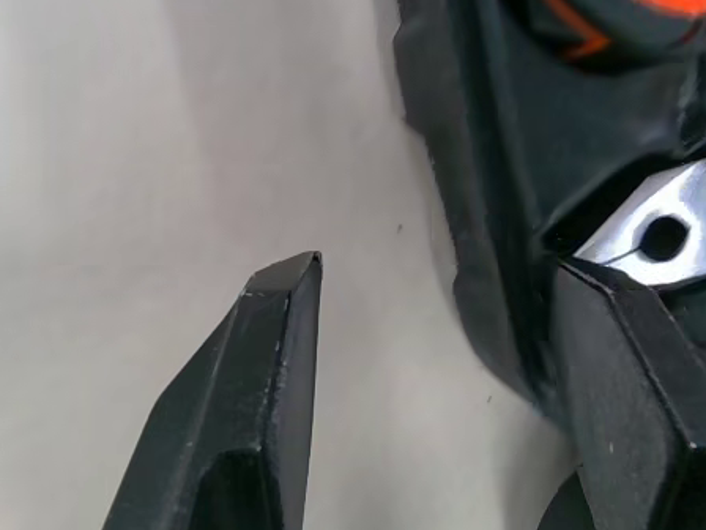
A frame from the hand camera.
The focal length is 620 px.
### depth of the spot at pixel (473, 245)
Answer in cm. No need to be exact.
10

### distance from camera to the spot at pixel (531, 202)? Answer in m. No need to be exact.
0.09

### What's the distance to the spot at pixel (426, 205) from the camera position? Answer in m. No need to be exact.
0.11

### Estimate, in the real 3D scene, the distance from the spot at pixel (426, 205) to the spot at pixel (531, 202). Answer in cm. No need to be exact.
2

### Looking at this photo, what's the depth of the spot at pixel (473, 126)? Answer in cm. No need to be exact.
9

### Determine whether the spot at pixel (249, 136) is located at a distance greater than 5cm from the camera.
yep

